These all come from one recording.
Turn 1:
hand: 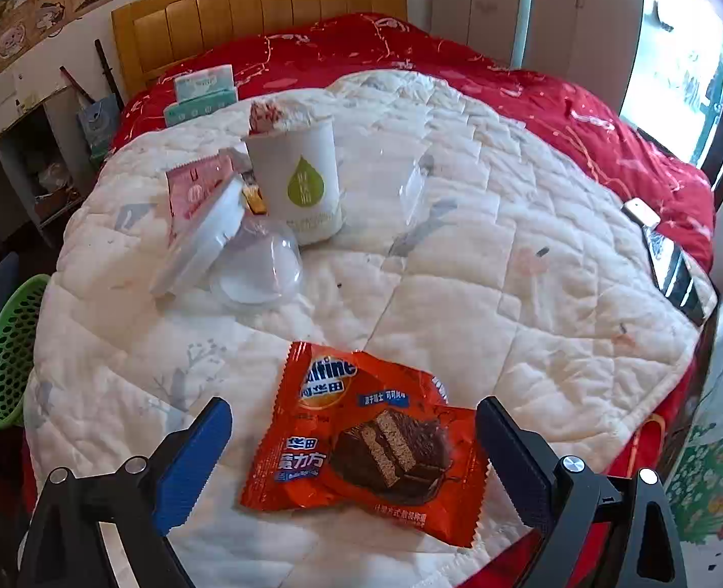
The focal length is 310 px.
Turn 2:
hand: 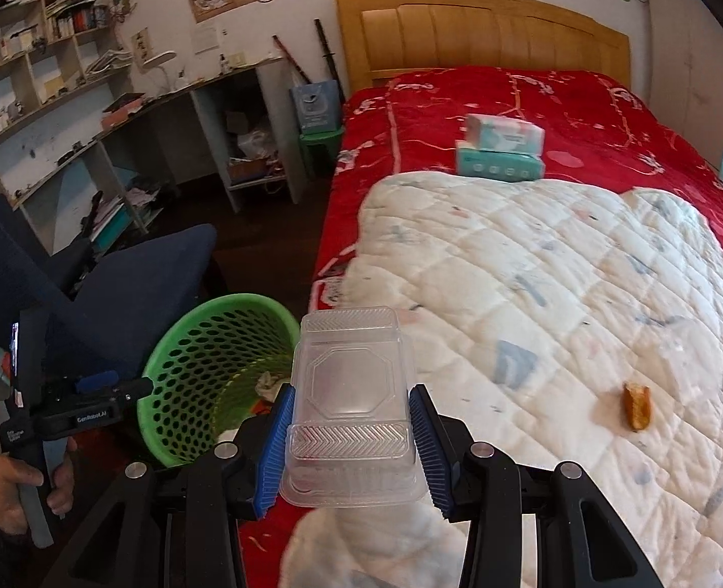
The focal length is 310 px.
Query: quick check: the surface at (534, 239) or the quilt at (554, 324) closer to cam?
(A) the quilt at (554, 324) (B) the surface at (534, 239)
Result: A
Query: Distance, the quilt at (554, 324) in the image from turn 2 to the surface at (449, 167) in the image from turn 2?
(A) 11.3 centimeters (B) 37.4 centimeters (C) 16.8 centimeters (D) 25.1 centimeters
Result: B
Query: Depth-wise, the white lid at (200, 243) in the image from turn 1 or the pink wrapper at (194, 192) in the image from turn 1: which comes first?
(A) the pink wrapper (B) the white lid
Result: B
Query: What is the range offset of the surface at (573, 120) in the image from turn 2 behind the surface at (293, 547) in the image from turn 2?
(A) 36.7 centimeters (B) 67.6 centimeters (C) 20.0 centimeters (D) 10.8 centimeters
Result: B
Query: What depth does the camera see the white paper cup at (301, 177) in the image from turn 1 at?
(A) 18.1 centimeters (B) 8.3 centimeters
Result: A
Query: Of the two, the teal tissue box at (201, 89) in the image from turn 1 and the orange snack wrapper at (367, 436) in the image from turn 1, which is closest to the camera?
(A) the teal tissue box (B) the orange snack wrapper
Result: B
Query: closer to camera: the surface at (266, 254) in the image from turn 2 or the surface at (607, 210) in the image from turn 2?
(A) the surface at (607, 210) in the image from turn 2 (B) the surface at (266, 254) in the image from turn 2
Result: A
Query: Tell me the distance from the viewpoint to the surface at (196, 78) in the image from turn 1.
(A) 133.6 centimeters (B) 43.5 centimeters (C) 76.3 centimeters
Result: B
